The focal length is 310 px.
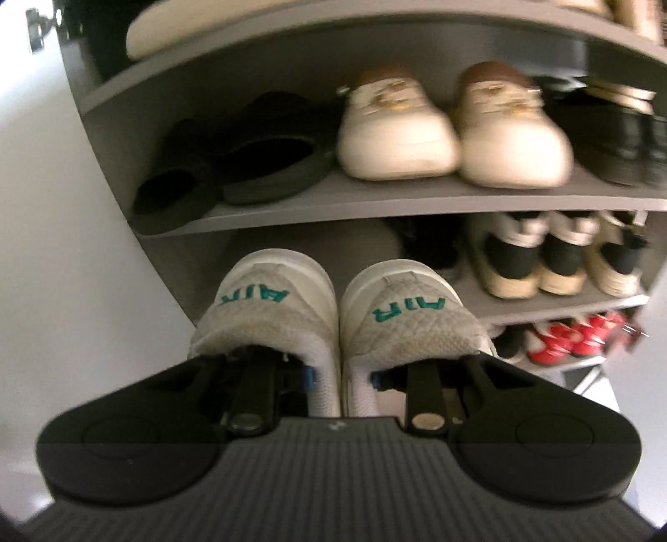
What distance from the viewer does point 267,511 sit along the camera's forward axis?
3.8cm

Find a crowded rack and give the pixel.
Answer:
[375, 200]

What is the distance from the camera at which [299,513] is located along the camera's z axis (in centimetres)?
3.8

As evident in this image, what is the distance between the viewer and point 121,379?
0.266 meters
